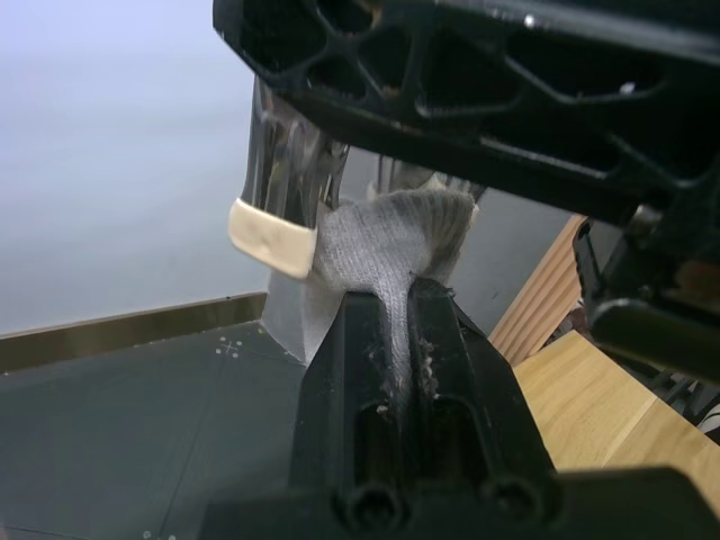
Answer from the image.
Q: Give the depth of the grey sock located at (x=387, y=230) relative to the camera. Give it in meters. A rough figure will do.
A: Looks like 0.09 m.
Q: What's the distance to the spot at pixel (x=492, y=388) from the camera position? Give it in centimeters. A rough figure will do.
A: Roughly 6 cm from the viewpoint.
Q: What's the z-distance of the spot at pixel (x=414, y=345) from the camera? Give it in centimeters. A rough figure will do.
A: Maybe 7 cm.
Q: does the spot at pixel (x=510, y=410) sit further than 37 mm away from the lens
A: yes
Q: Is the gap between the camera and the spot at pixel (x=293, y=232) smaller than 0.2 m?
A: yes
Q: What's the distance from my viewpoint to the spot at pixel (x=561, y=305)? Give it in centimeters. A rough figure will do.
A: 40 cm or so.
